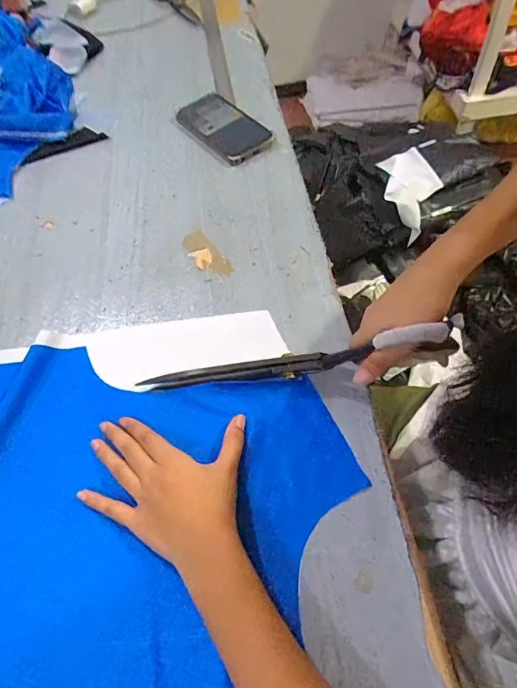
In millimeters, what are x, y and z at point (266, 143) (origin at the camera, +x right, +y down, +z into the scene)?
(12, -293, 632)

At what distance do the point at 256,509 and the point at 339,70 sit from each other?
6.673 ft

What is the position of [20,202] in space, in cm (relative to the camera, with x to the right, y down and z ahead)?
(-33.6, -20.1, 61.3)

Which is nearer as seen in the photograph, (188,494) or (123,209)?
(188,494)

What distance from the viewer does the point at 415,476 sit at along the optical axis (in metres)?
0.46

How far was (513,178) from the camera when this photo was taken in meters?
0.34

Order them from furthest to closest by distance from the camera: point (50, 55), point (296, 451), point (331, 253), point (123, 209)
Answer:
point (331, 253) → point (50, 55) → point (123, 209) → point (296, 451)

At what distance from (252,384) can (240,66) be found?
67.7 cm

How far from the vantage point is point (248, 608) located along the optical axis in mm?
281

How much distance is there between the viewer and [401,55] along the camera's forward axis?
1.70 m

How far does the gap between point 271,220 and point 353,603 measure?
0.43m

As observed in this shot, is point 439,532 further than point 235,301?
No

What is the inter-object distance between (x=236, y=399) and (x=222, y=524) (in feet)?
0.39

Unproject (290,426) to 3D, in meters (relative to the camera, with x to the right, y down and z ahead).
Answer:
(0.029, 0.075, 0.395)

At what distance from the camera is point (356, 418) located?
1.301 feet

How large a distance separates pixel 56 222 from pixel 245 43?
54.7 centimetres

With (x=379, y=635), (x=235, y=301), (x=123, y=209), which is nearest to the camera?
(x=379, y=635)

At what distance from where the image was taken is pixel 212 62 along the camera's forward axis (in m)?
0.84

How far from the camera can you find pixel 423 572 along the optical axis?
324 mm

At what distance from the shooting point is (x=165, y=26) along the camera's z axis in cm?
93.3

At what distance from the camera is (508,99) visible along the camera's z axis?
49.61 inches

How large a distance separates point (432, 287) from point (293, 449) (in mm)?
181
